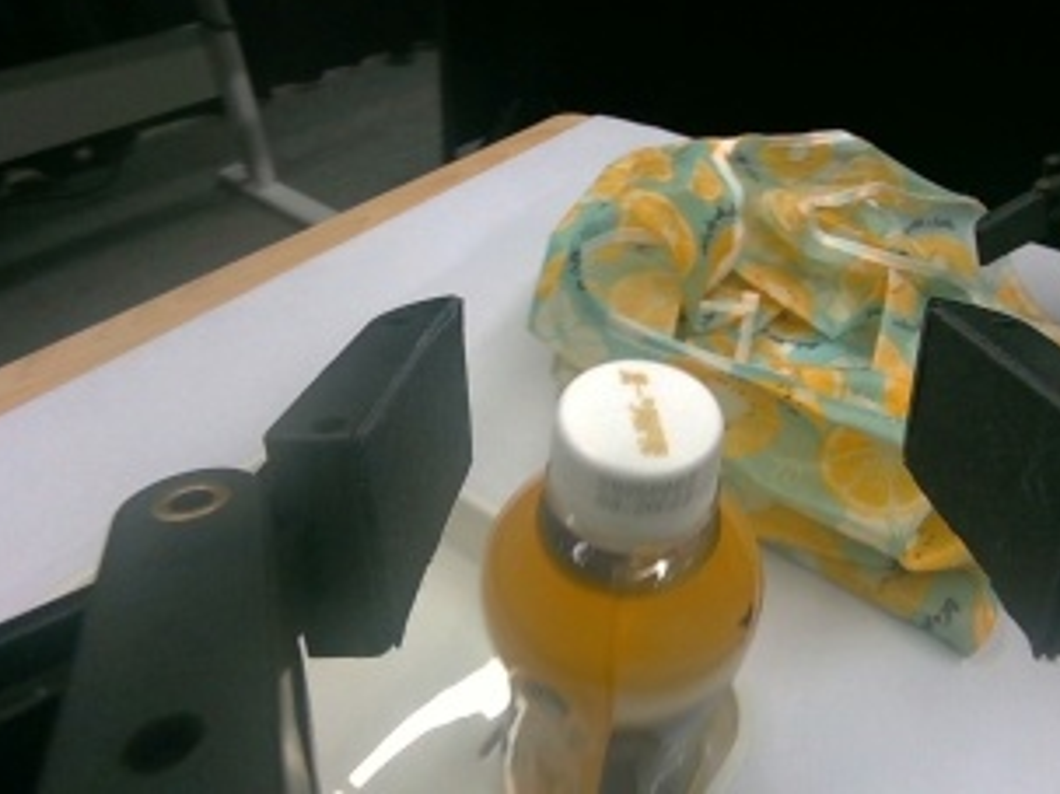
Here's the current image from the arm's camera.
**Question:** If something struck the bag seen at (697, 246) on its left as seen in the photo, would the bag seen at (697, 246) move toward the middle or the edge of the frame?
Options: the middle | the edge
**Answer:** the edge

**Question:** If I pad the canvas so the bag seen at (697, 246) ends up centred, which side needs no padding, right or left?
Options: right | left
**Answer:** left

